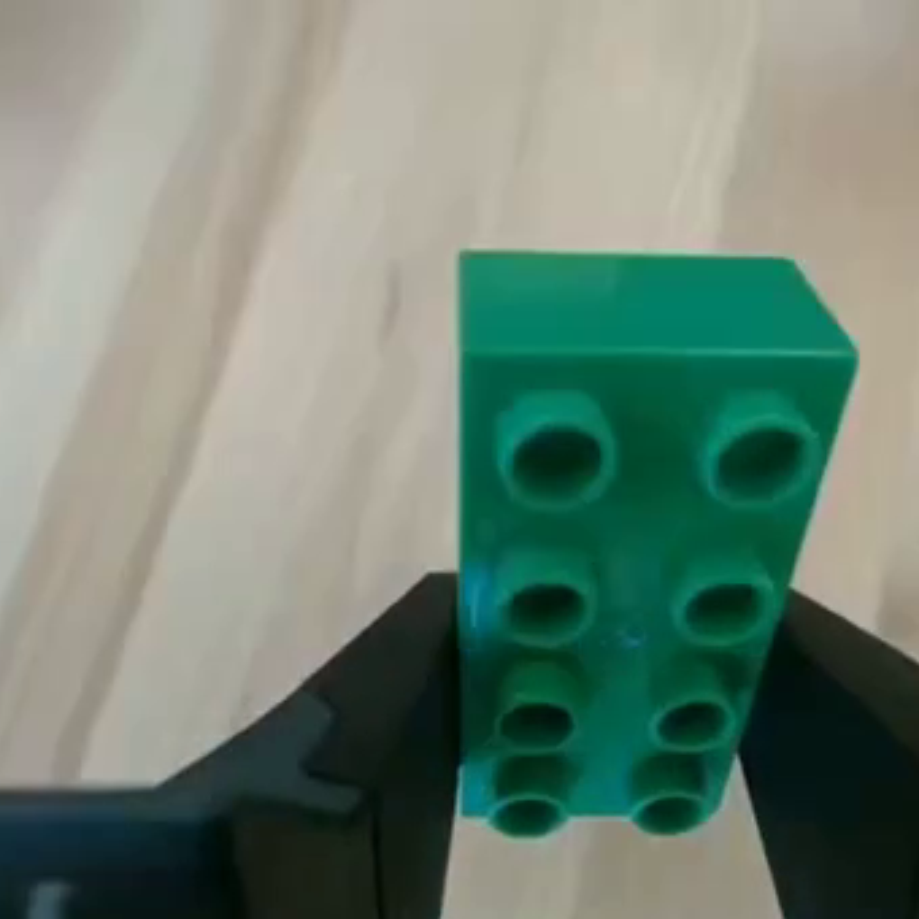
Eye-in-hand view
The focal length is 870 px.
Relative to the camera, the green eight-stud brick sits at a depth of 7 cm.
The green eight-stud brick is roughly 3 cm across.
